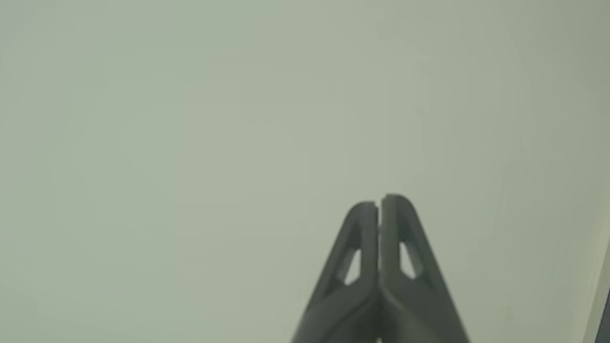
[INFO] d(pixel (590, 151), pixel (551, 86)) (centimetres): 12.9
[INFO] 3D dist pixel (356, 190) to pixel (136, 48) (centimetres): 33.9
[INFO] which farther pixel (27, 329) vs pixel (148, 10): pixel (27, 329)
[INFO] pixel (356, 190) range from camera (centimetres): 74.7
